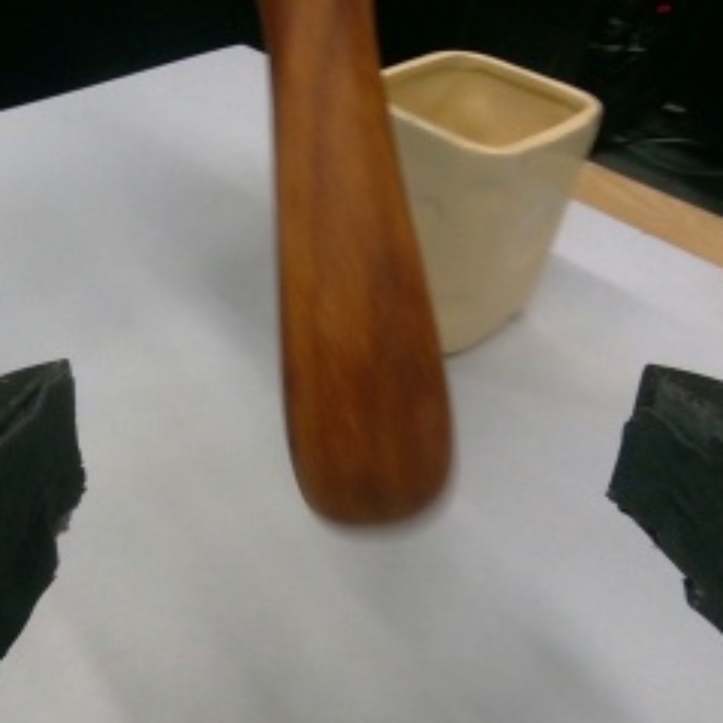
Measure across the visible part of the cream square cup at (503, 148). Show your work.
Physical size ≈ 11.1 cm
Edges: (482, 55), (535, 289)
Size in the image = √((535 − 482)² + (289 − 55)²) = 240 px
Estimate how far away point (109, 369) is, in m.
0.306
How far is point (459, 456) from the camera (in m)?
0.275
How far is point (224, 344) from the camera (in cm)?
31.9
